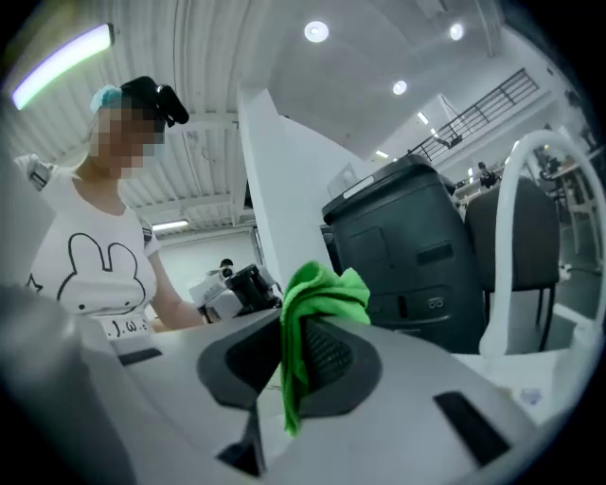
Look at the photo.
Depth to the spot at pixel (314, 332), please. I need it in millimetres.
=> 82
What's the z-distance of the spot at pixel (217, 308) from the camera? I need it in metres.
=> 0.141
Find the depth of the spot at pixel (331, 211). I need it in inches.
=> 23.0
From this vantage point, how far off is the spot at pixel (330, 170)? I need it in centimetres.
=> 229.7
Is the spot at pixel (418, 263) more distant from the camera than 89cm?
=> no
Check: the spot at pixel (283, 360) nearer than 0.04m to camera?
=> no
